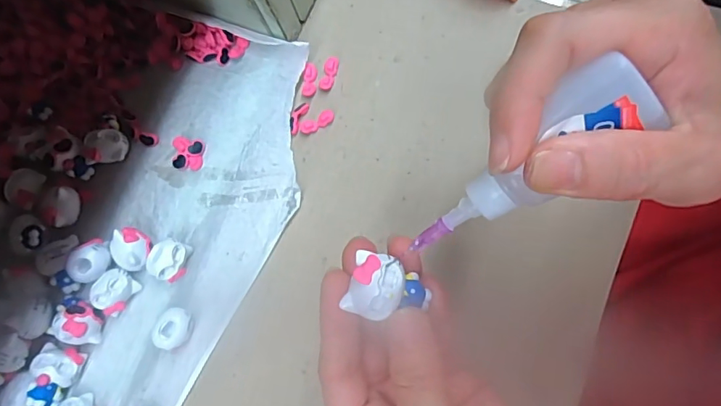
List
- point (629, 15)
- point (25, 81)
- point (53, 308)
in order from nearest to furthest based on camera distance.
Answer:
1. point (629, 15)
2. point (53, 308)
3. point (25, 81)

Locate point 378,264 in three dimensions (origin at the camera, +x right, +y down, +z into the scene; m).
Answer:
(0.007, 0.024, 0.193)

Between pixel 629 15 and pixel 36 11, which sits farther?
pixel 36 11

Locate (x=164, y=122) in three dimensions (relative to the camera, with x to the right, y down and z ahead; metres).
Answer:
(-0.132, -0.054, 0.335)

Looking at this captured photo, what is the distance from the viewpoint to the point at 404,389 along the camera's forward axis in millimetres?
187

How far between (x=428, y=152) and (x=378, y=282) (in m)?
0.15

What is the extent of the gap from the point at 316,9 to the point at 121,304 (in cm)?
24.1

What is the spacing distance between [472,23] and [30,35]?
29.7cm

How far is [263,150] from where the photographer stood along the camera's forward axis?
0.34m

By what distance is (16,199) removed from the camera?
0.32 m

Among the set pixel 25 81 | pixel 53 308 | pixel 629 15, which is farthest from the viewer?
pixel 25 81

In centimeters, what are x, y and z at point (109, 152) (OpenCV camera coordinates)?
(-16.2, -3.3, 32.2)

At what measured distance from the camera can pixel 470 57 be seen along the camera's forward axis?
342 millimetres

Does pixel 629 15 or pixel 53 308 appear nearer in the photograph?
pixel 629 15

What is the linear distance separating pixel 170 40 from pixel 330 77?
0.372 ft

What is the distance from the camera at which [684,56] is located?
0.15m

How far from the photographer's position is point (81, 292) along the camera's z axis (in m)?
0.31

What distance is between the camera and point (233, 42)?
337 mm

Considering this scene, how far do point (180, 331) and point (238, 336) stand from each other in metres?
0.04

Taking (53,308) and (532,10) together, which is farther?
(532,10)

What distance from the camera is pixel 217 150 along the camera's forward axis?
1.086 ft

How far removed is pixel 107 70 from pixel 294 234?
17.3cm

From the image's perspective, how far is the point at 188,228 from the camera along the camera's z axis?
32.1 cm
